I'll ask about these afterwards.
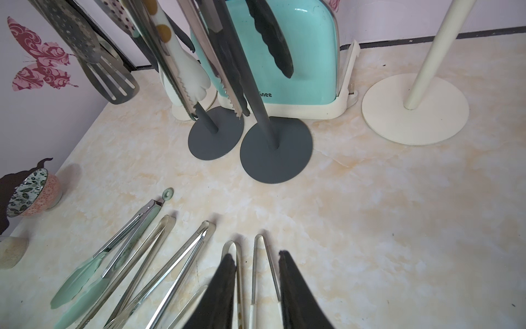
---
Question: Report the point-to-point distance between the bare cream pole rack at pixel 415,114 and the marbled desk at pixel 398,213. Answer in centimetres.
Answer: 15.6

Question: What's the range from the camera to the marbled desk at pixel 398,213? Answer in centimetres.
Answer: 24.5

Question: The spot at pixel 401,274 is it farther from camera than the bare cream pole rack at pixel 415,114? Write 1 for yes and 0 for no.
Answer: 0

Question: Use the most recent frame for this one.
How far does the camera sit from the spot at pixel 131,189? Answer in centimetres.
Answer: 42.4

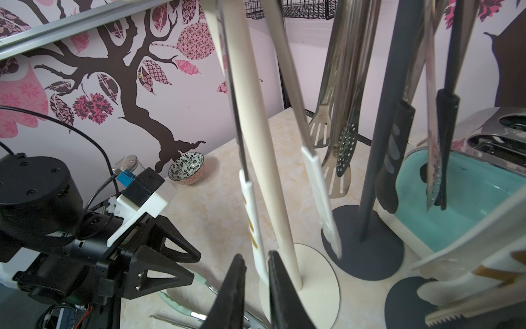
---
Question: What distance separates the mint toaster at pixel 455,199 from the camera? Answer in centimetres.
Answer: 23.4

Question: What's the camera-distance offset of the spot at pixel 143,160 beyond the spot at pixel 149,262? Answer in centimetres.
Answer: 43.9

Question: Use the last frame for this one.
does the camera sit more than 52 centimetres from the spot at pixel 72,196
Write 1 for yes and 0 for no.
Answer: 0

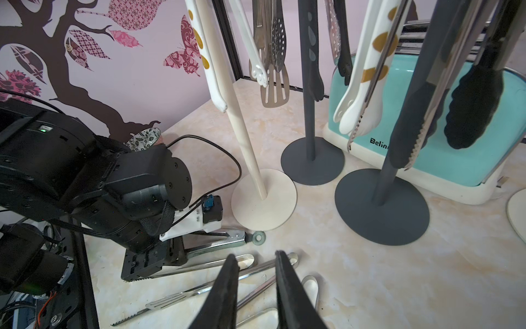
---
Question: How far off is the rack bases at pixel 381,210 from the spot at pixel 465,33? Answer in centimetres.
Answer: 26.1

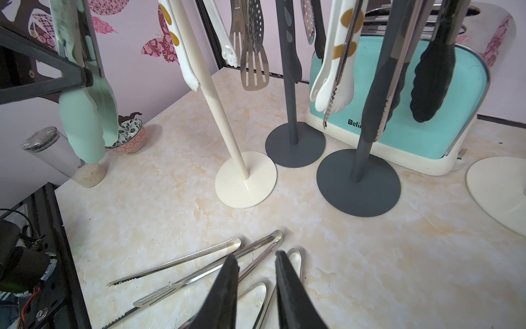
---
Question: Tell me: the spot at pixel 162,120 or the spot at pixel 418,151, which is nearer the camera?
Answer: spot at pixel 418,151

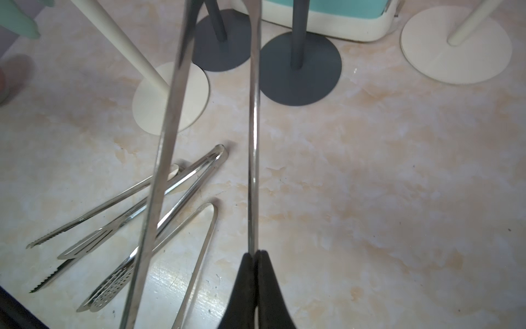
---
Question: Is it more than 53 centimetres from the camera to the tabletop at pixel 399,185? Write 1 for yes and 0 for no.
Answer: 0

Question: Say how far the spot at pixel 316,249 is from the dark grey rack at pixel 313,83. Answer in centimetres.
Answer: 22.3

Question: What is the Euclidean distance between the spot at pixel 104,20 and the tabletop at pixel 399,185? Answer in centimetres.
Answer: 38.7

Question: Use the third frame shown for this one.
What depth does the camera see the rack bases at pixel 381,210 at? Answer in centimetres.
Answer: 31.4

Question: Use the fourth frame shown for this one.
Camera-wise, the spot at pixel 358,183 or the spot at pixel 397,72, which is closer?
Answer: spot at pixel 397,72

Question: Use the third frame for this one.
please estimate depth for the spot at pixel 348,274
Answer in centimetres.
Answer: 27.0

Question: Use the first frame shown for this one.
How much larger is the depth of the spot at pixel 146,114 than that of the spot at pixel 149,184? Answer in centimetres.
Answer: 13.3

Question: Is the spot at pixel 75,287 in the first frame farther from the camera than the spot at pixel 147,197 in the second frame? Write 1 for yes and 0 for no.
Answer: 1

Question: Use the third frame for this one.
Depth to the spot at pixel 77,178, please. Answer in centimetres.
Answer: 19.0

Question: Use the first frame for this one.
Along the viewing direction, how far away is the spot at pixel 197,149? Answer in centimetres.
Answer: 41.2

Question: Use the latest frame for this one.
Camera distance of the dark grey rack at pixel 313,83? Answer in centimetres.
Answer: 28.8

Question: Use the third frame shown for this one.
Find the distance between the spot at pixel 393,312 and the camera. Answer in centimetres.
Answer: 23.4

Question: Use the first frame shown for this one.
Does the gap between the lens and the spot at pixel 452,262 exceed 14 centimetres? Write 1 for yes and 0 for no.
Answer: 1

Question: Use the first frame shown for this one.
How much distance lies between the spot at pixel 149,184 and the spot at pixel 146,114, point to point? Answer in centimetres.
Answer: 23.6

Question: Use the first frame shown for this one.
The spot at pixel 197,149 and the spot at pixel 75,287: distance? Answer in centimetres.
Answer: 32.3

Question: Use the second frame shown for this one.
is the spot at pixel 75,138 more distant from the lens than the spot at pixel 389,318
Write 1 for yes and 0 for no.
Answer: 1

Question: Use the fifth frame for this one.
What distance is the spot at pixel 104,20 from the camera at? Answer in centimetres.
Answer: 20.0

